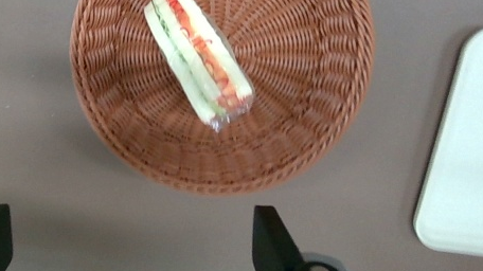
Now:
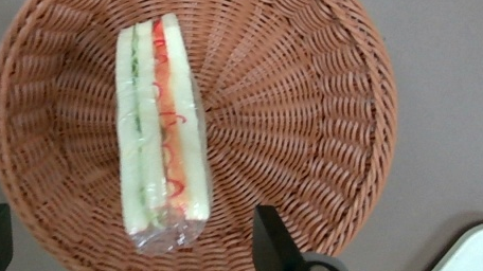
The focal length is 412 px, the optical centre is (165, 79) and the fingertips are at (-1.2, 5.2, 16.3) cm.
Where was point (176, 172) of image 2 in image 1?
[219, 73]
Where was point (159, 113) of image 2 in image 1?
[193, 45]
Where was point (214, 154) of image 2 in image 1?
[246, 66]
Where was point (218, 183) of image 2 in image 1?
[259, 87]
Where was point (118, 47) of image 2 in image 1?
[147, 18]
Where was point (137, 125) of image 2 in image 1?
[181, 58]
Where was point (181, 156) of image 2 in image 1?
[217, 61]
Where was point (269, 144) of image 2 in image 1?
[282, 43]
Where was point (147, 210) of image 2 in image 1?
[211, 103]
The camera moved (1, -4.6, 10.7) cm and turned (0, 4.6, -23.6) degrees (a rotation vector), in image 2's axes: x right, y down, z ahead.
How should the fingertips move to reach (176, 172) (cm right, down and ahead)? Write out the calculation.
In image 1: (219, 73)
Lens distortion: small
Corrected for the turn = (219, 73) rotated by (0, -4.6, 23.6) degrees = (184, 88)
Parallax in y = 88 - 172 = -84 px
Pixels from centre = 88 - 79 = 9 px
Depth = (focal length * move down - pixels from centre * move ahead) / parallax = (412 * (-4.6) - 9 * 10.7) / (-84) = (-1895.2 - 96.3) / (-84) = -1991.5 / (-84) = 23.7 cm
Right of the camera = (x - centre x) * depth / focal length = (176 - 165) * 23.7 / 412 = 0.6 cm
Down from the camera = (y - centre y) * depth / focal length = (172 - 79) * 23.7 / 412 = 5.3 cm
Offset = (right, down, depth) - fingertips = (0.6, 5.3, 23.7) - (-1.2, 5.2, 16.3) = (1.8, 0.1, 7.4) cm
Between the fingers? no
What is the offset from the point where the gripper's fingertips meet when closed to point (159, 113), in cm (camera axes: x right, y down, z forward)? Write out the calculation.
In image 1: (193, 45)
Lens distortion: small
Corrected for the turn = (193, 45) rotated by (0, -4.6, 23.6) degrees = (172, 52)
Parallax in y = 52 - 113 = -61 px
Pixels from centre = 52 - 79 = -27 px
Depth = (focal length * move down - pixels from centre * move ahead) / parallax = (412 * (-4.6) - (-27) * 10.7) / (-61) = (-1895.2 - (-288.9)) / (-61) = -1606.3 / (-61) = 26.3 cm
Right of the camera = (x - centre x) * depth / focal length = (159 - 165) * 26.3 / 412 = -0.4 cm
Down from the camera = (y - centre y) * depth / focal length = (113 - 79) * 26.3 / 412 = 2.2 cm
Offset = (right, down, depth) - fingertips = (-0.4, 2.2, 26.3) - (-1.2, 5.2, 16.3) = (0.8, -3.0, 10.0) cm
Between the fingers? no
